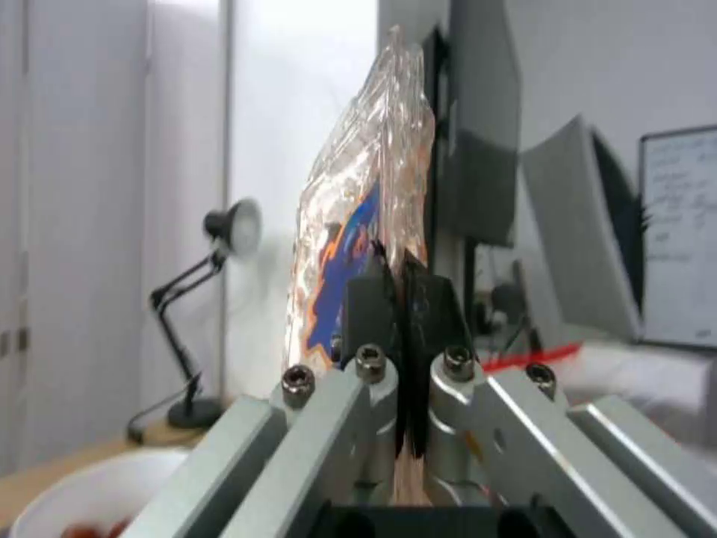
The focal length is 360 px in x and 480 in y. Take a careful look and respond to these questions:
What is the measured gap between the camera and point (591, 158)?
1.380 meters

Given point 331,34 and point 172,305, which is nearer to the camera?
point 331,34

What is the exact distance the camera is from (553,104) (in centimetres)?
253.3

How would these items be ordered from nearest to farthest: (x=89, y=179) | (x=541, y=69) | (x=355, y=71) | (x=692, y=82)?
(x=355, y=71), (x=89, y=179), (x=692, y=82), (x=541, y=69)

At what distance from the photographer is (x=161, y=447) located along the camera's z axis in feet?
2.771

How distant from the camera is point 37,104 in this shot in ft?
3.281

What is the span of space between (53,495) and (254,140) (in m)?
0.807

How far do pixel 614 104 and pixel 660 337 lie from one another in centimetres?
116.0

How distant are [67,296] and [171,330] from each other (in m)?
0.359

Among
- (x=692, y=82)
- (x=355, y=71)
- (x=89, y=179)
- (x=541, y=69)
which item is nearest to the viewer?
(x=355, y=71)

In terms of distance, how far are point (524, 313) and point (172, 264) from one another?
2247 mm

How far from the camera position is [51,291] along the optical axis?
103.0 cm

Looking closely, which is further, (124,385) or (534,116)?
(534,116)

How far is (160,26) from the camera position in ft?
4.137

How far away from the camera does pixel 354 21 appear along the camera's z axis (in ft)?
3.045

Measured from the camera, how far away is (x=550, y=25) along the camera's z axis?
2567mm

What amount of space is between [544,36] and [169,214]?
2.640 m

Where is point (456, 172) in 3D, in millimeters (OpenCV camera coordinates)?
(212, -155, 798)

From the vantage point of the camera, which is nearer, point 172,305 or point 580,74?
point 172,305

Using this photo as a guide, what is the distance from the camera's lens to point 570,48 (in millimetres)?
2484

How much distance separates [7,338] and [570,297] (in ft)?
7.015

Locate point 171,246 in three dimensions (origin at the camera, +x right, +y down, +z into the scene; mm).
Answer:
(-643, -50, 1233)

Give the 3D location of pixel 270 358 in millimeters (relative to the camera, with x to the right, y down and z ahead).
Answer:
(-265, 204, 1076)
